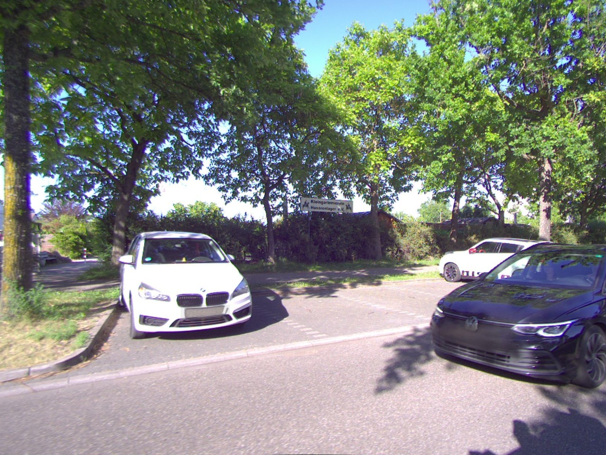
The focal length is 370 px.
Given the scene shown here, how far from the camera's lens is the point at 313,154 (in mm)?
20965

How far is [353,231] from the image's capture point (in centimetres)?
1847

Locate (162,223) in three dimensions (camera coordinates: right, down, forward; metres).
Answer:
(-5.29, -0.15, 14.25)

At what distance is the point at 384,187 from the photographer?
912 inches

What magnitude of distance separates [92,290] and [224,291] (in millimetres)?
4622

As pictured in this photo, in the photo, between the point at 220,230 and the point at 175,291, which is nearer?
the point at 175,291

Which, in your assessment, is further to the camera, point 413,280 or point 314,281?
point 413,280

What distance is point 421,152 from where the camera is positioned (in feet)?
53.5

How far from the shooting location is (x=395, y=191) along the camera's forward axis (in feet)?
76.1

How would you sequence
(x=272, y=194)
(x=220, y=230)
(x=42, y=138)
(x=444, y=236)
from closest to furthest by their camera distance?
1. (x=42, y=138)
2. (x=220, y=230)
3. (x=272, y=194)
4. (x=444, y=236)

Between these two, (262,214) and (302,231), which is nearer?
(262,214)

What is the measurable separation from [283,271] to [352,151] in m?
5.27

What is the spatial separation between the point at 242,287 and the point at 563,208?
36.4 m

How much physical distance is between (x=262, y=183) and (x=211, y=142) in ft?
11.5

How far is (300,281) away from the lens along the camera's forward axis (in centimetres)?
1119

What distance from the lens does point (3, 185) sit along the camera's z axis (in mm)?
5711

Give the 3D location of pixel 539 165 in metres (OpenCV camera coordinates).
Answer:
(8.56, -2.14, 13.28)

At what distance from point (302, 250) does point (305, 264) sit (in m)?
1.37

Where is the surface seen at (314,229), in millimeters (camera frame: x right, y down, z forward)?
(566, 88, 17245)

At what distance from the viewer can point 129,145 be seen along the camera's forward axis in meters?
15.5

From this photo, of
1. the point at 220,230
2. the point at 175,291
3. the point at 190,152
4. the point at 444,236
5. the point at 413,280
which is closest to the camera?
the point at 175,291

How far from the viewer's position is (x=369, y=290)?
10.5 metres

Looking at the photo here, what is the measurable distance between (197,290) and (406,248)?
699 inches
